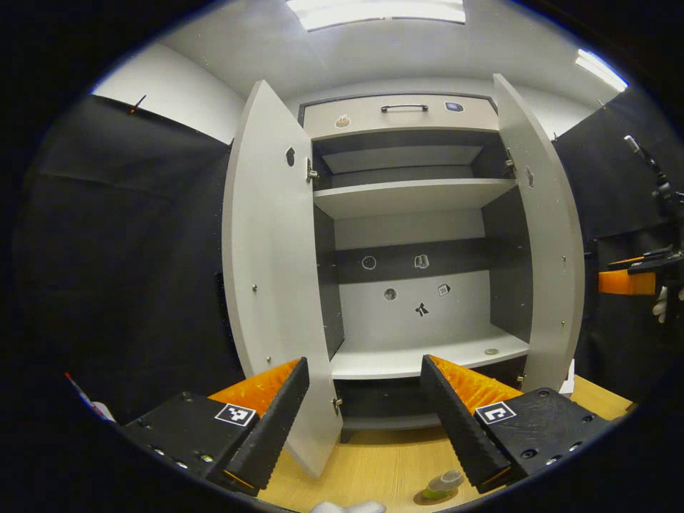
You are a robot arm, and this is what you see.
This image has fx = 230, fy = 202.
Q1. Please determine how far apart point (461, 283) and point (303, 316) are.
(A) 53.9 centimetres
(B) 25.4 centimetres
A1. A

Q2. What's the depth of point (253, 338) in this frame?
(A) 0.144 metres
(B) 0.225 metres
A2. B

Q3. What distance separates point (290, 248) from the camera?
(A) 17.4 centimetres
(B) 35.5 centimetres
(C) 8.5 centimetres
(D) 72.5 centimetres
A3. B

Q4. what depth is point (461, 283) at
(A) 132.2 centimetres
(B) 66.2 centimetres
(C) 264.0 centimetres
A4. B

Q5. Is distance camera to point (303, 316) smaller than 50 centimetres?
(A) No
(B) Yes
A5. B

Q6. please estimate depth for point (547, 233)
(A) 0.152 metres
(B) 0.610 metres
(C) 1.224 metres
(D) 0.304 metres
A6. D

